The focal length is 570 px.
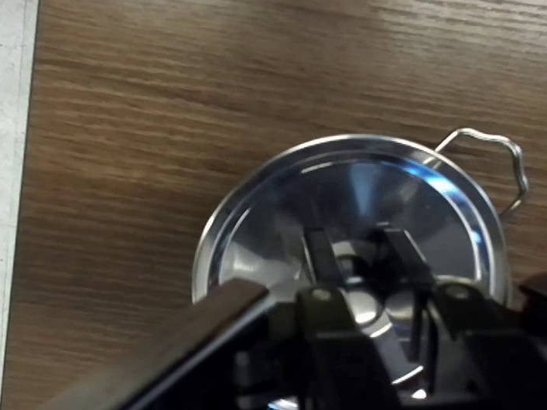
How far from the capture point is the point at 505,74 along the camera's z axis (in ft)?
0.71

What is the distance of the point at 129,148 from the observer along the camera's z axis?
0.669ft

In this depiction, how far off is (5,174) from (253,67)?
31.13 inches

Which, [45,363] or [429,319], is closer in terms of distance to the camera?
[429,319]

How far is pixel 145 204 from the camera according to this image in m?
0.21

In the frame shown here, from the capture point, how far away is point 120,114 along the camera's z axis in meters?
0.20

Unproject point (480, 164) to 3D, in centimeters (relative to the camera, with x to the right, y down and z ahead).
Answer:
(8.0, -1.6, 22.0)

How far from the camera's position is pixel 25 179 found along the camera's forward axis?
200 millimetres

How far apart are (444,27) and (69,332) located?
0.18m

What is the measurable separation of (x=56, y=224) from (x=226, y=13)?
0.10 meters

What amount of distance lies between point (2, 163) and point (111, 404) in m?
0.89

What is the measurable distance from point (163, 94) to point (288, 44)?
0.05 m

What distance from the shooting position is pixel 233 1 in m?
0.20

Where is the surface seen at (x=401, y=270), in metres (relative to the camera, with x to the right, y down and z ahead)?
(0.033, 0.017, 0.146)

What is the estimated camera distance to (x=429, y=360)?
132 mm

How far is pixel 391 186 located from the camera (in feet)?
0.56

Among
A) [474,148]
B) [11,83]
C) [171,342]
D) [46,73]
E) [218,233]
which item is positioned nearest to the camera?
[171,342]

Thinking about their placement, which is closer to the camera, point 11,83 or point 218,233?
point 218,233

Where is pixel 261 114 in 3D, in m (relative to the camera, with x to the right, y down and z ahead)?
(-0.004, -0.033, 0.208)

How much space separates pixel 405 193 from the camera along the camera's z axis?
17.2 cm

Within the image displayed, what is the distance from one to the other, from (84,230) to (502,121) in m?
0.16

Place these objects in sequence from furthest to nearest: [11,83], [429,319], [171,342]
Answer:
[11,83] > [429,319] > [171,342]

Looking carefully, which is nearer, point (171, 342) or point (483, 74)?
point (171, 342)
